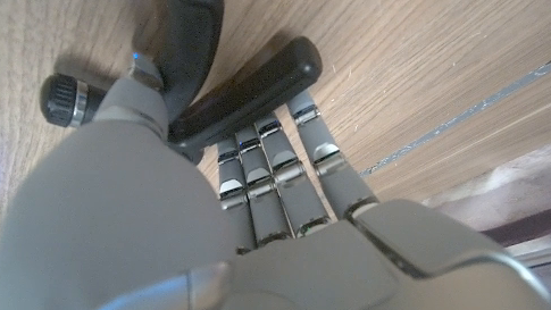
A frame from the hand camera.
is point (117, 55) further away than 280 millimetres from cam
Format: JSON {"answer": false}
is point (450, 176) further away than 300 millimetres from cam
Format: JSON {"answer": true}
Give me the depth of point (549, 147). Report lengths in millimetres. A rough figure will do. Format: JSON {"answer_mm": 433}
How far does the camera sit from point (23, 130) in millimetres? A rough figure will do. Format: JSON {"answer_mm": 152}
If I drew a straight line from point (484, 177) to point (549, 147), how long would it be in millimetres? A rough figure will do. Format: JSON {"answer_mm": 87}
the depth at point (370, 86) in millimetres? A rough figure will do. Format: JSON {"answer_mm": 208}
